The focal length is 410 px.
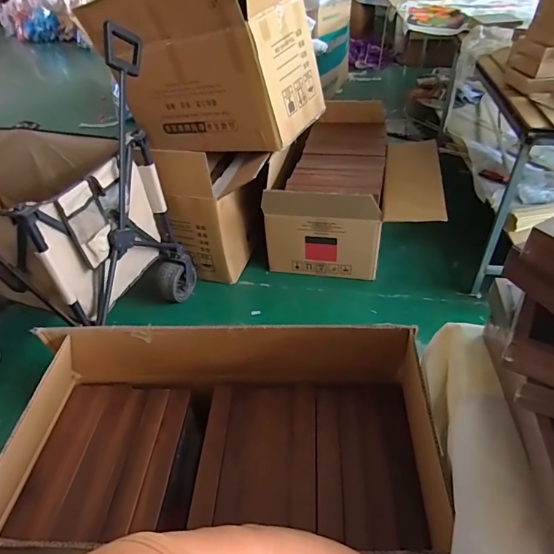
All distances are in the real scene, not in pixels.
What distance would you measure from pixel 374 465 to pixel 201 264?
45.39 inches

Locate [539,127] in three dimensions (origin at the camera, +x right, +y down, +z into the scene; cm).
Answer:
(72.9, -41.7, 114.7)

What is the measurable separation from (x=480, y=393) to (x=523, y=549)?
7.36 inches

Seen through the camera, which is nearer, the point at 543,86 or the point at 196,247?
the point at 543,86

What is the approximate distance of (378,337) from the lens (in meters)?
0.764

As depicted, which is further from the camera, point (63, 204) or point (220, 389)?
point (63, 204)

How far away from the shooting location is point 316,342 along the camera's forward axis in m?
0.789

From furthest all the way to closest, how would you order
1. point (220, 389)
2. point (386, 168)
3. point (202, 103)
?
point (386, 168) → point (202, 103) → point (220, 389)

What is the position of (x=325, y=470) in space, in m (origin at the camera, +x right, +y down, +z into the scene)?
(0.089, 0.356, 0.759)

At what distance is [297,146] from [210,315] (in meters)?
0.854

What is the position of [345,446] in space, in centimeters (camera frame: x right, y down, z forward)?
(13.0, 32.3, 78.6)

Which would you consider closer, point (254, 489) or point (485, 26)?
point (254, 489)

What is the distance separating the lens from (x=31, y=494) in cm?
77.0

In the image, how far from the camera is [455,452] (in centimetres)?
53.3

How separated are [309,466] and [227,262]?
3.394 ft

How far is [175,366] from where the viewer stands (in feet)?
2.895

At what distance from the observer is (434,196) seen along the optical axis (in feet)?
5.056

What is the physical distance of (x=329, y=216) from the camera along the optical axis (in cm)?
152.9

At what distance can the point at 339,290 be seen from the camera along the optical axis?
1.699m

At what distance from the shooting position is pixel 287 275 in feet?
5.899

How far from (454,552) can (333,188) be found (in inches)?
49.39

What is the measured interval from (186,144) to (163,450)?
1258mm

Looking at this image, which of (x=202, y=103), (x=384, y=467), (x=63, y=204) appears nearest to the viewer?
(x=384, y=467)
